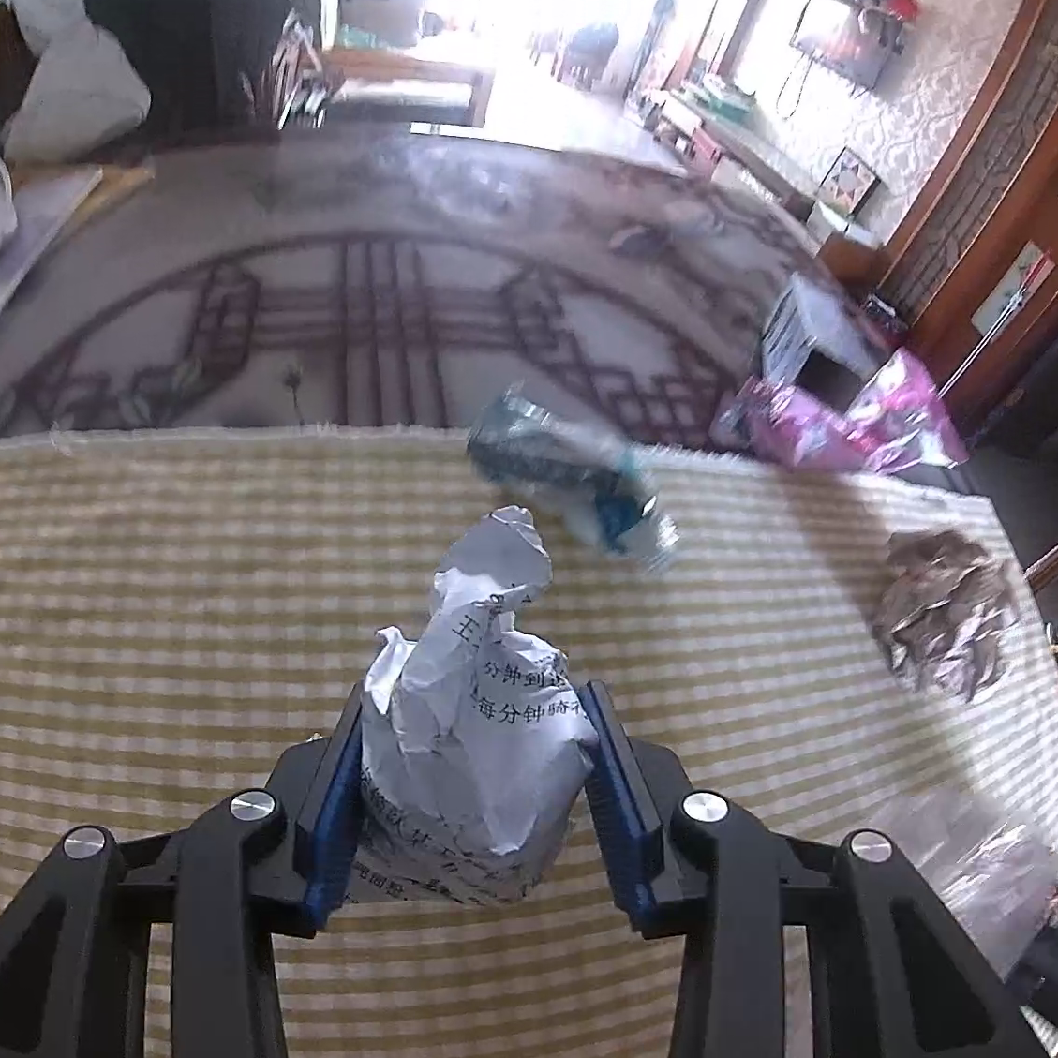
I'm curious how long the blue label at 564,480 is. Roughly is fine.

8 cm.

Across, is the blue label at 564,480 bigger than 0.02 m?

Yes.

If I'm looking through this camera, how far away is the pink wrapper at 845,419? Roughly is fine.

24 cm.

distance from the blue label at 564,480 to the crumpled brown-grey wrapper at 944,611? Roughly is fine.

19 cm.

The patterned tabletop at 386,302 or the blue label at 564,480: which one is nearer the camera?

The blue label.

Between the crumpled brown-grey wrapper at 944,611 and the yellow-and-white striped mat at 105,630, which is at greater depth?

The crumpled brown-grey wrapper.

